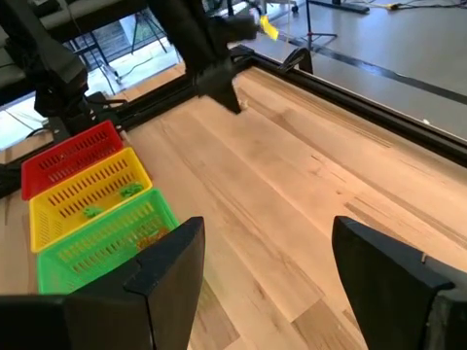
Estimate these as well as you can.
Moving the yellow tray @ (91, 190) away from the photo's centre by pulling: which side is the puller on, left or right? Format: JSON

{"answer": "left"}

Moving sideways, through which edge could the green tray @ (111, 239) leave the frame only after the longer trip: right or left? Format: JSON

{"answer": "right"}

